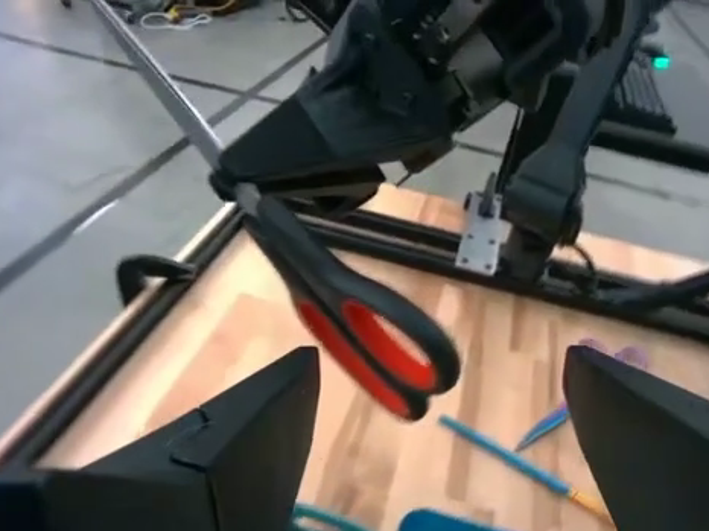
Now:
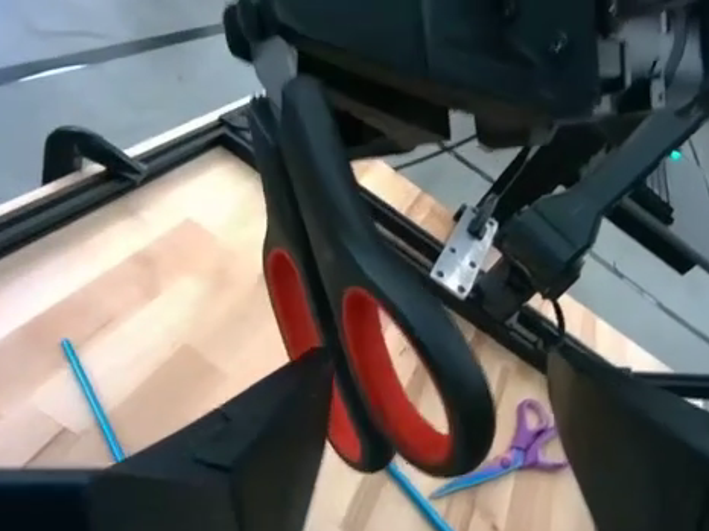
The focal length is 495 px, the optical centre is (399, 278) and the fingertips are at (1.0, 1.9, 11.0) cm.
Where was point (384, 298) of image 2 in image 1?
[365, 303]
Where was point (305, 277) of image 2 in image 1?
[322, 311]
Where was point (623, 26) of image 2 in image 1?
[449, 62]
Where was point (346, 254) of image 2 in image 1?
[331, 286]
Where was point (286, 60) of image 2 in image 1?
[251, 191]
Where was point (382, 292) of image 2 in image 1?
[362, 300]
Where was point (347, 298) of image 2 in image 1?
[346, 312]
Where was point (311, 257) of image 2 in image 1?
[317, 297]
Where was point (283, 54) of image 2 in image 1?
[248, 189]
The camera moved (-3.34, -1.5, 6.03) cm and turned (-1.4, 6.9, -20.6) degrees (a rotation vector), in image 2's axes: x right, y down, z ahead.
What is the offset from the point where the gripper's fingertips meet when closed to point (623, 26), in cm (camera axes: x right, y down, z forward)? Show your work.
In image 1: (449, 62)
Lens distortion: small
Without the rotation = (449, 62) rotated by (1.4, -6.9, 20.6) degrees = (465, 72)
Parallax in x = 465 − 623 = -158 px
Pixels from centre = 465 − 399 = 66 px
Depth = (focal length × move right − pixels from centre × move ahead) / parallax = (495 × (-3.34) − 66 × 6.03) / (-158) = (-1653.3 − 397.98) / (-158) = -2051.28 / (-158) = 13.0 cm
Right of the camera = (x − centre x) × depth / focal length = (623 − 399) × 13.0 / 495 = 5.9 cm
Down from the camera = (y − centre y) × depth / focal length = (26 − 278) × 13.0 / 495 = -6.6 cm
Offset = (right, down, depth) − fingertips = (5.9, -6.6, 13.0) − (1.0, 1.9, 11.0) = (4.9, -8.5, 2.0) cm
Is that point where the fingertips would close? no
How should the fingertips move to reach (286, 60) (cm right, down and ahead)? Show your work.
In image 1: (251, 191)
Lens distortion: small
Without the rotation = (251, 191) rotated by (1.4, -6.9, 20.6) degrees = (229, 115)
Parallax in x = 229 − 286 = -57 px
Pixels from centre = 229 − 399 = -170 px
Depth = (focal length × move right − pixels from centre × move ahead) / parallax = (495 × (-3.34) − (-170) × 6.03) / (-57) = (-1653.3 − (-1025.1)) / (-57) = -628.2 / (-57) = 11.0 cm
Right of the camera = (x − centre x) × depth / focal length = (286 − 399) × 11.0 / 495 = -2.5 cm
Down from the camera = (y − centre y) × depth / focal length = (60 − 278) × 11.0 / 495 = -4.8 cm
Offset = (right, down, depth) − fingertips = (-2.5, -4.8, 11.0) − (1.0, 1.9, 11.0) = (-3.5, -6.7, 0.0) cm
Is that point where the fingertips would close? no
